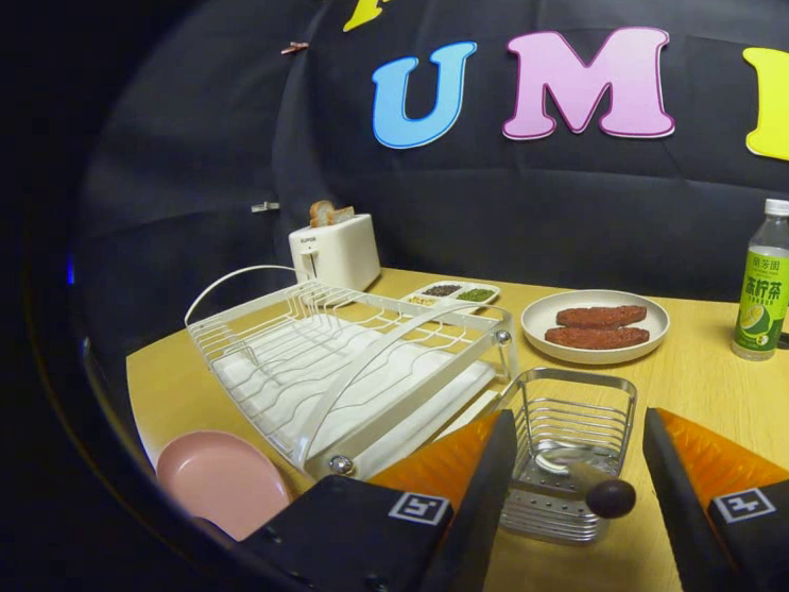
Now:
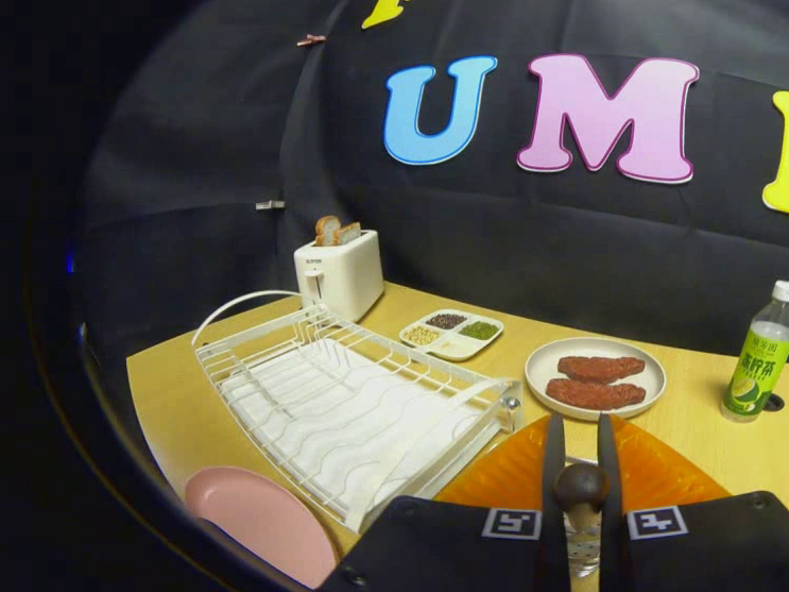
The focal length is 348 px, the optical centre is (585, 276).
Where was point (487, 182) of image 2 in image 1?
[476, 156]
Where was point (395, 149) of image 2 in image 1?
[384, 136]
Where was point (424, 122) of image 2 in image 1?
[410, 108]
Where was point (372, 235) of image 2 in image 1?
[365, 217]
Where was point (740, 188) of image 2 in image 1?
[724, 138]
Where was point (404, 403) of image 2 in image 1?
[395, 359]
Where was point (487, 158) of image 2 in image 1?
[474, 134]
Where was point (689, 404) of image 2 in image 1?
[698, 345]
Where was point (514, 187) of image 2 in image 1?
[502, 158]
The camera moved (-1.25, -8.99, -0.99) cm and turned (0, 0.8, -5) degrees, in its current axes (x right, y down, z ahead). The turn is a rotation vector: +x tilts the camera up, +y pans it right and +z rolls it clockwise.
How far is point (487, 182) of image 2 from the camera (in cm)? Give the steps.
In image 1: (476, 156)
Lens distortion: too large to triangulate
Depth by eye ≈ 68.9 cm
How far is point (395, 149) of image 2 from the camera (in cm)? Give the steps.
In image 1: (384, 136)
Lens distortion: too large to triangulate
Depth by eye ≈ 70.2 cm
